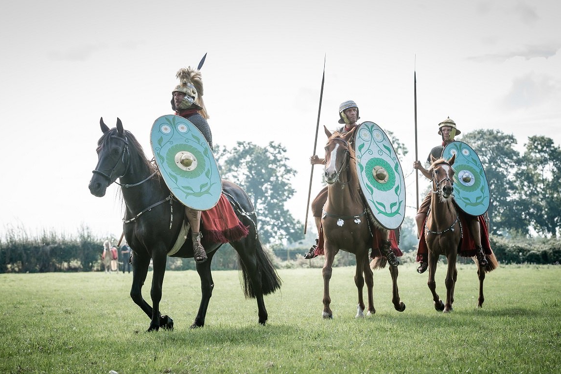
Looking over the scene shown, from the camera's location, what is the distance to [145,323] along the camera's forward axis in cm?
839

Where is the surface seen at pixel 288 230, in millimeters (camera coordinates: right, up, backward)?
(1081, -6232, -71072)

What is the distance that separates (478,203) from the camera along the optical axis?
10.7 metres

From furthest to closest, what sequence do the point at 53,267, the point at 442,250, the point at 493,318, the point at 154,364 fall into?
the point at 53,267 → the point at 442,250 → the point at 493,318 → the point at 154,364

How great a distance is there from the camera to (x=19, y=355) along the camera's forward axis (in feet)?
18.4

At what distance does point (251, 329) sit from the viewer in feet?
24.3

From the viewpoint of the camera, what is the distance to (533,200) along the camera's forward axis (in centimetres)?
6428

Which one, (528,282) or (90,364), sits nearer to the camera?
(90,364)

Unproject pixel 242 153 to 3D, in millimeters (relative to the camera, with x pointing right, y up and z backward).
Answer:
(-5772, 5101, -73999)

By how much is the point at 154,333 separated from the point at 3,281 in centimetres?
1667

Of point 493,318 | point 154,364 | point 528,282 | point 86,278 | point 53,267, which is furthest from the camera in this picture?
point 53,267

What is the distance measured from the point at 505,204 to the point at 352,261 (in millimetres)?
36895

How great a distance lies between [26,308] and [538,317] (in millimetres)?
10428

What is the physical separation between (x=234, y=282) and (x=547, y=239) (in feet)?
98.2

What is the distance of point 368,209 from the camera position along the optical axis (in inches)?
361

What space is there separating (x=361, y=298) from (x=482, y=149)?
215ft

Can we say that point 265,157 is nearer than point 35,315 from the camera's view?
No

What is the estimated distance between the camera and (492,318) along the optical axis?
26.7 ft

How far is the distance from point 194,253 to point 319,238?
3.03 meters

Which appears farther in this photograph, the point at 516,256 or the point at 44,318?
the point at 516,256

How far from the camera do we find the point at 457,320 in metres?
7.91

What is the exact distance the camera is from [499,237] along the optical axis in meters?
36.7

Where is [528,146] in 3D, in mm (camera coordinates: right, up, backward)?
(34036, 5513, -67932)
